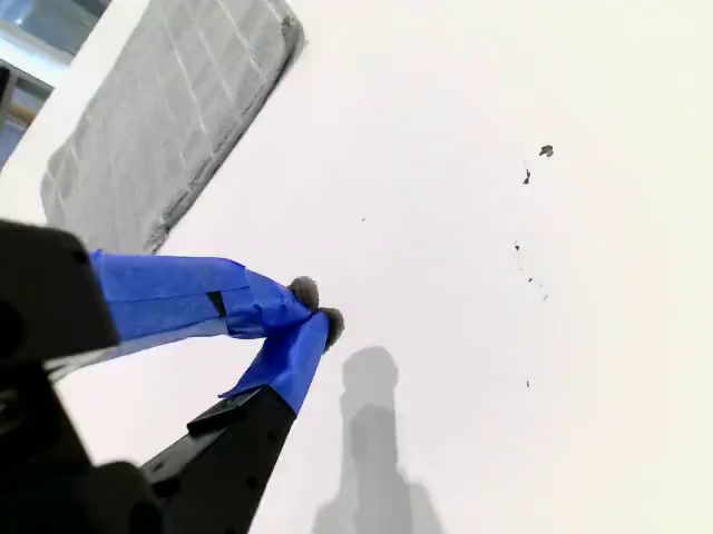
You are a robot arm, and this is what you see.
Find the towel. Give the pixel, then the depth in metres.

[168, 100], 0.338 metres

